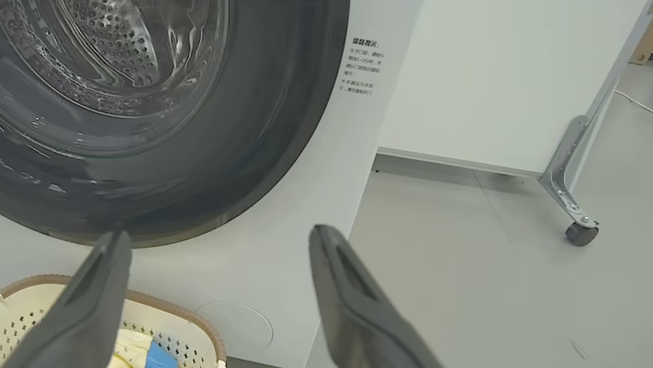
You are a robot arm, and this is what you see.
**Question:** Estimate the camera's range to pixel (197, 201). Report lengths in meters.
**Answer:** 0.423 m.

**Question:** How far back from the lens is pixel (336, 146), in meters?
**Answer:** 0.439 m.

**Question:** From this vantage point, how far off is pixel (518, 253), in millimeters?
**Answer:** 1044 mm.

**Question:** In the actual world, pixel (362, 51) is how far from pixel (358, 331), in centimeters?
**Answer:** 33.5 cm.

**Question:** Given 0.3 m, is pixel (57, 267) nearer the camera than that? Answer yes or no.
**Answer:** No.

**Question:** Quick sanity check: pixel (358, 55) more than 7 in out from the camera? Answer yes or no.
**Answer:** Yes.

